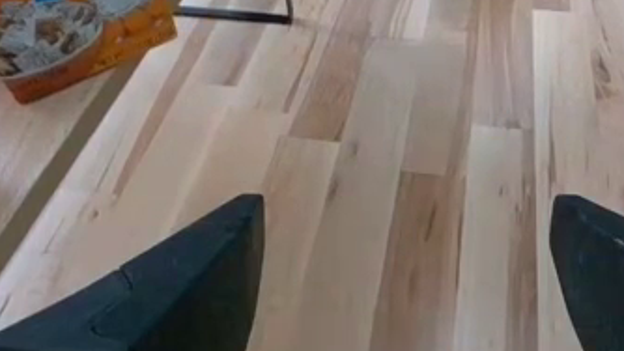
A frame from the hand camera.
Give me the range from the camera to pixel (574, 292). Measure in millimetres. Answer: 97 mm
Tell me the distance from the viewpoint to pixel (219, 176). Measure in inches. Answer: 16 in
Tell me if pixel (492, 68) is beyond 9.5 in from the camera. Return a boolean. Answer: true
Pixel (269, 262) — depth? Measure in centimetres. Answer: 37 cm
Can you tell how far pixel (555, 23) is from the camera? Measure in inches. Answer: 19 in
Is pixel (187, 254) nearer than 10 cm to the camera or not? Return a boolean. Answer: true
